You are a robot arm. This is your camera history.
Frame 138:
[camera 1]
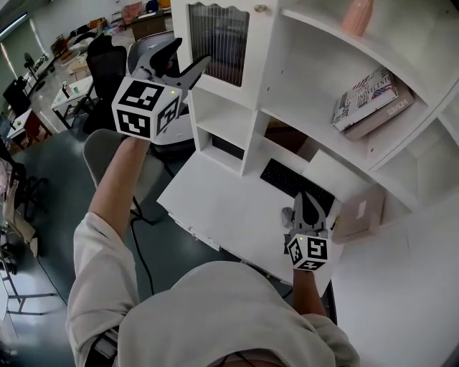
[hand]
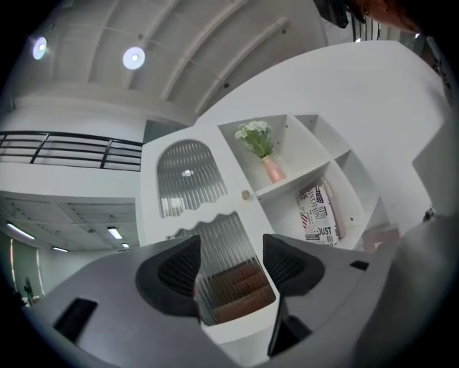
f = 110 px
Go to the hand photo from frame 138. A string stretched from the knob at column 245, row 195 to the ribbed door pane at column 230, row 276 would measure 19.3 centimetres.
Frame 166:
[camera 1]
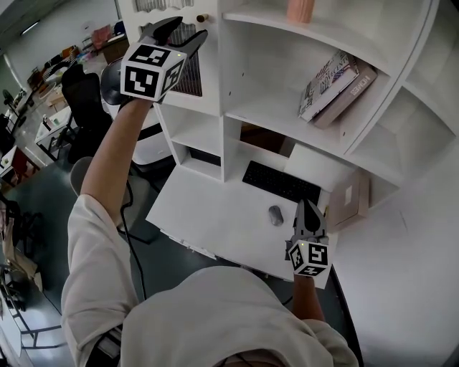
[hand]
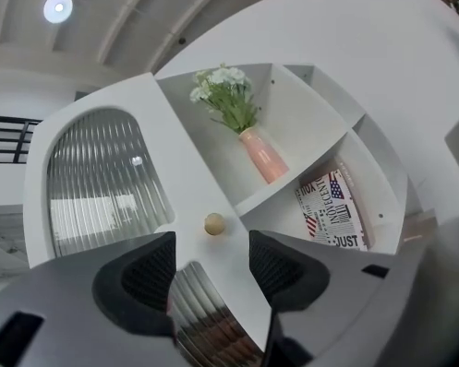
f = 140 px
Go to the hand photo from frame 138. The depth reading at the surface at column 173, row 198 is 26.4 centimetres.
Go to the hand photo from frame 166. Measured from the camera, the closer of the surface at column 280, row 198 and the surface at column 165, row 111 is the surface at column 165, row 111.
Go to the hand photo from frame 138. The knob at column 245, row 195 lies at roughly 24.7 centimetres from the camera.
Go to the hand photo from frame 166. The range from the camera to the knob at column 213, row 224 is 12.7 centimetres.
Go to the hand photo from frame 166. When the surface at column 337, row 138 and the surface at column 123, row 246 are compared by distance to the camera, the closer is the surface at column 123, row 246.
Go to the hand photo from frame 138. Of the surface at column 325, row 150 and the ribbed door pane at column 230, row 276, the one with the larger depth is the surface at column 325, row 150.
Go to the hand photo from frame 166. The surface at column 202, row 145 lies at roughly 44.5 centimetres from the camera.
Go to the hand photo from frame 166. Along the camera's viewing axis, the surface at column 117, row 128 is 16.1 centimetres out.
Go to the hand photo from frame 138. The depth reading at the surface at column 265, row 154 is 41.8 centimetres.
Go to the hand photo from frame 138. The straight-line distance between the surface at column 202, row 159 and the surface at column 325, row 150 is 50.5 centimetres.
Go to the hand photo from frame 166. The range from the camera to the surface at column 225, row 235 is 14.3 centimetres.
